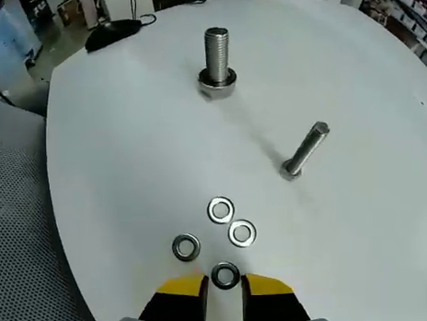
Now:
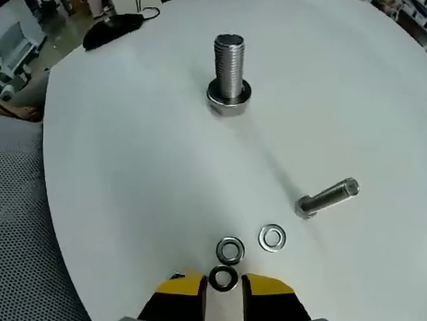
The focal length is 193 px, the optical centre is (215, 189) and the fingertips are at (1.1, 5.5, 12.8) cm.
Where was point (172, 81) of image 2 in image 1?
[168, 74]
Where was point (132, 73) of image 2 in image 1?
[131, 69]
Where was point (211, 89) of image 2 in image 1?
[201, 77]
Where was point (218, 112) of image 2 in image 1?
[208, 96]
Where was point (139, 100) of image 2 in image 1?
[138, 90]
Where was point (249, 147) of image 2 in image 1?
[237, 122]
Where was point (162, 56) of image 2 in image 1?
[159, 55]
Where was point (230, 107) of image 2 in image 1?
[218, 89]
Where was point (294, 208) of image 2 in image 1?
[278, 173]
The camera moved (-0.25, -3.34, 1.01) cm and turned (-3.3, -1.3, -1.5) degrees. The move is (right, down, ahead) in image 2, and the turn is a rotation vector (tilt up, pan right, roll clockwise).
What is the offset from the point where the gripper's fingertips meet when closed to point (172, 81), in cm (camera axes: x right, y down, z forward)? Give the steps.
Match in image 1: (168, 74)
Lens distortion: too large to triangulate
Depth: about 17.0 cm
Right of the camera: about -4.3 cm
Down from the camera: about -10.9 cm
Offset = (right, down, depth) - fingertips = (-4.3, -10.9, 17.0) - (1.1, 5.5, 12.8) = (-5.4, -16.4, 4.2) cm
If I closed now, would that point be between the fingertips? no
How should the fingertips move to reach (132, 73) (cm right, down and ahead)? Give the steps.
Match in image 1: (131, 69)
Lens distortion: too large to triangulate
Depth: about 17.8 cm
Right of the camera: about -9.6 cm
Down from the camera: about -13.4 cm
Offset = (right, down, depth) - fingertips = (-9.6, -13.4, 17.8) - (1.1, 5.5, 12.8) = (-10.7, -18.9, 5.0) cm
If I closed now, would that point be between the fingertips? no
